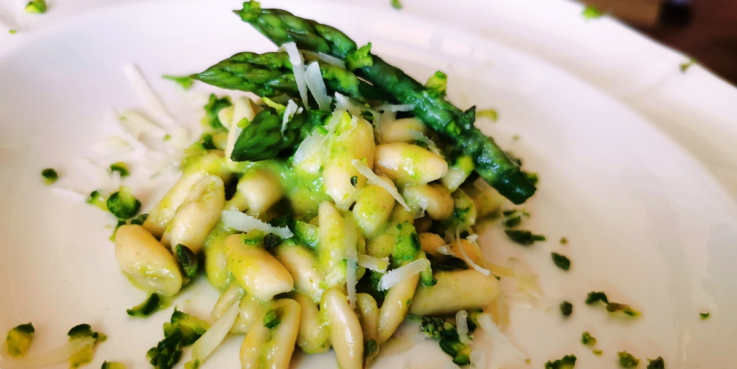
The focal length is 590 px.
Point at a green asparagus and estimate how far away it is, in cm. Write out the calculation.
Position in the image: (280, 77)
Edges: (190, 76), (383, 95)
Span in pixels = √((383 - 190)² + (95 - 76)²) = 194 px
Physical span ≈ 5.4 cm
Depth = focal length × physical span / span in pixels = 590 × 5.4 / 194 = 16.4 cm
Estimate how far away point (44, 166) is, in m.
0.178
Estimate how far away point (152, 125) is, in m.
0.195
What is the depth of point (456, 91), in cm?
22.0
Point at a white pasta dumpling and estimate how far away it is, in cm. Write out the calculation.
Position in the image: (343, 156)
Edges: (338, 206), (356, 115)
Span in pixels = √((356 - 338)² + (206 - 115)²) = 93 px
Physical span ≈ 2.3 cm
Depth = focal length × physical span / span in pixels = 590 × 2.3 / 93 = 14.6 cm
